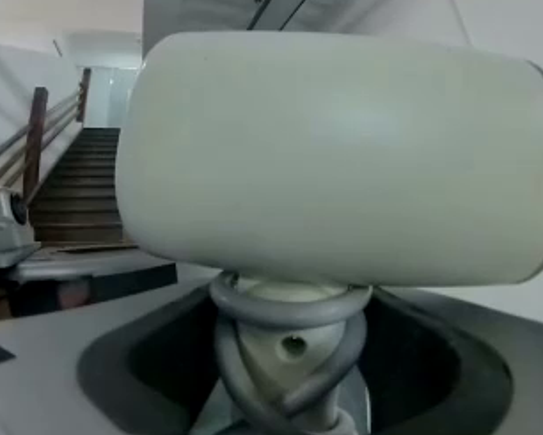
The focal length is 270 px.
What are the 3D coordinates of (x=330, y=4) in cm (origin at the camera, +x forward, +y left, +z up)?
(155.6, -42.7, 158.0)

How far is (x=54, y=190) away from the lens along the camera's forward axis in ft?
9.00

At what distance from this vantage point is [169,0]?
4.010ft

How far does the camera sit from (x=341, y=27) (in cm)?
155.7

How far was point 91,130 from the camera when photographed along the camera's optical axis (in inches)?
173.64

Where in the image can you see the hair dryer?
[341, 160]

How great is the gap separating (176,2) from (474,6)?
1.65m

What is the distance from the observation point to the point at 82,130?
168.16 inches

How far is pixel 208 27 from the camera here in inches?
70.52

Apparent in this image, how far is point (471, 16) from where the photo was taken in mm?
762

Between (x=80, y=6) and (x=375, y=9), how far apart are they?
667.5cm

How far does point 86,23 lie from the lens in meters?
4.48

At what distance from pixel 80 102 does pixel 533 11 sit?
6.33 metres

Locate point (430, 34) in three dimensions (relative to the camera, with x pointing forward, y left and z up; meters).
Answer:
(0.976, -0.792, 0.874)
